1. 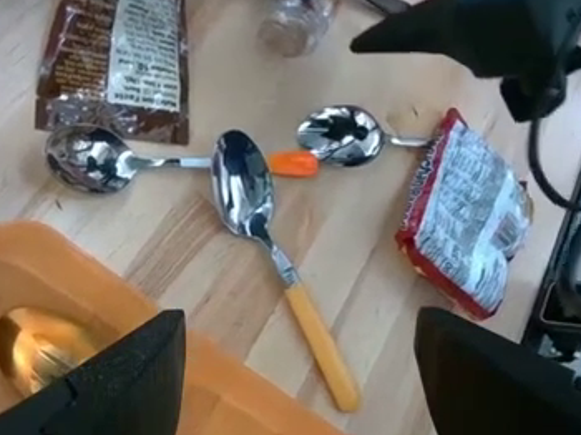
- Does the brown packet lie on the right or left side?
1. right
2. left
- 2. left
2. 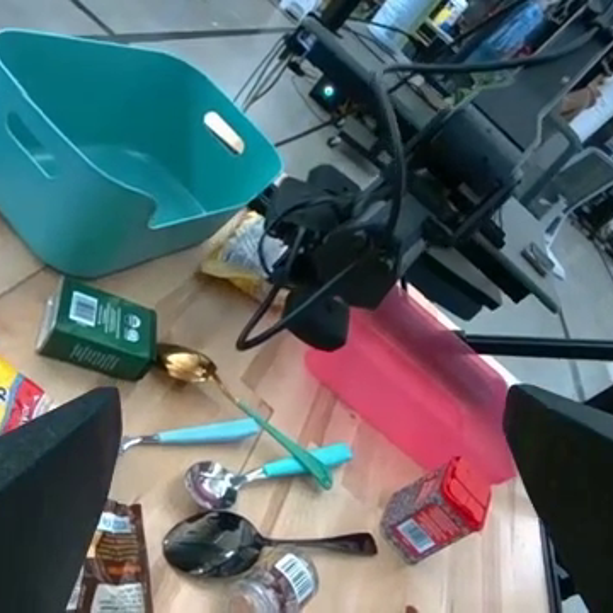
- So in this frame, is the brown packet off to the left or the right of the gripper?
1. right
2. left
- 2. left
